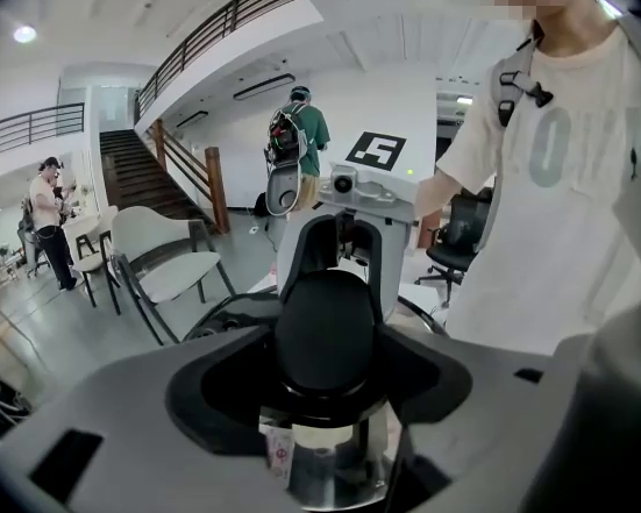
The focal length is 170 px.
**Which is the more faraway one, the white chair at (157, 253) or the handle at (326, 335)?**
The white chair is more distant.

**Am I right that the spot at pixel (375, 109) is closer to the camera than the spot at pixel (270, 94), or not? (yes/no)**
yes

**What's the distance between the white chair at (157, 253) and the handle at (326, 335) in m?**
Close to 2.73 meters.

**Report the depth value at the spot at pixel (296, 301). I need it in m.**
About 0.11 meters.

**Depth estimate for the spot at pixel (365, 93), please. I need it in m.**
1.94 meters or so.

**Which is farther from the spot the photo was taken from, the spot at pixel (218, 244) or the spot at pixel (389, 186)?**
The farther one is the spot at pixel (218, 244).

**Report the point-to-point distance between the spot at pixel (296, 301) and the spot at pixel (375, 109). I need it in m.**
That's roughly 3.00 meters.

